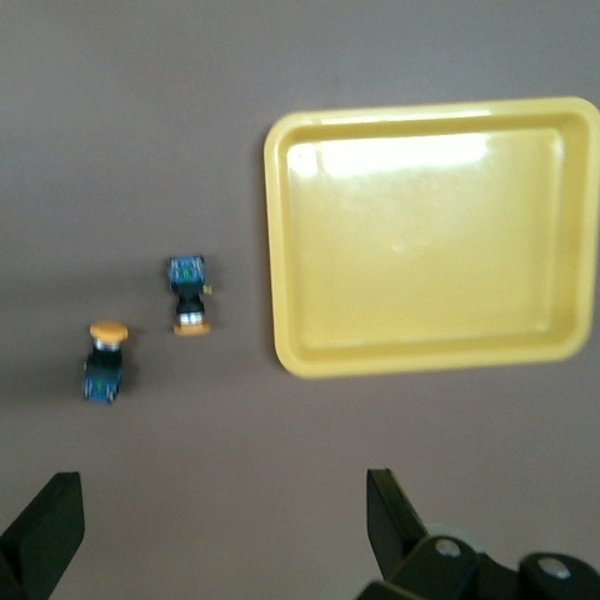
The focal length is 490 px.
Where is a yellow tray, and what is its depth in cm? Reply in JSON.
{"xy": [433, 228], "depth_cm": 50.6}
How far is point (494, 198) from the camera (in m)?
0.501
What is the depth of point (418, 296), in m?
0.521
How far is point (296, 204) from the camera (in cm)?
49.9
